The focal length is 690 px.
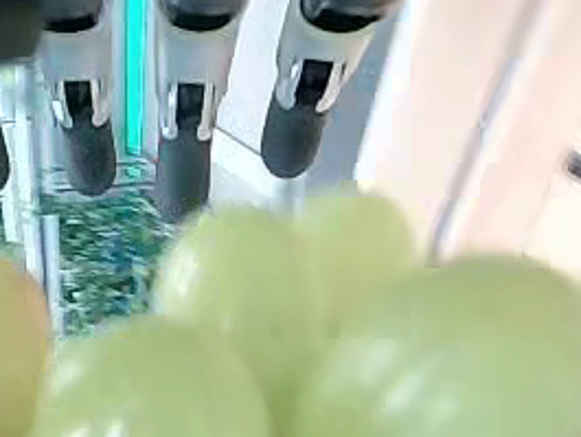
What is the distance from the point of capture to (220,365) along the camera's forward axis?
0.066 meters

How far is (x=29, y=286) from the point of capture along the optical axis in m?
0.093

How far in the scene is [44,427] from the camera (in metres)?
0.062

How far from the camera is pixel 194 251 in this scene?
0.282 feet

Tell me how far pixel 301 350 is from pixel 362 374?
0.013m

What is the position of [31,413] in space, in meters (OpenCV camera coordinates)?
(-0.033, 0.025, 0.085)

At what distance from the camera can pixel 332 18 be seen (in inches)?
5.87

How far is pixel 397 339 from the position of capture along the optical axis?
0.068 m

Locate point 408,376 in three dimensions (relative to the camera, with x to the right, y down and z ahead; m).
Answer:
(0.011, 0.014, 0.067)

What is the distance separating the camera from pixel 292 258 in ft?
0.289

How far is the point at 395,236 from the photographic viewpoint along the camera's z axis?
10.4 cm

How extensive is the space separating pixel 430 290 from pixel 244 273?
0.022 meters

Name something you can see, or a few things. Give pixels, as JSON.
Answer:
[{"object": "grapes", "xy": [393, 416]}]
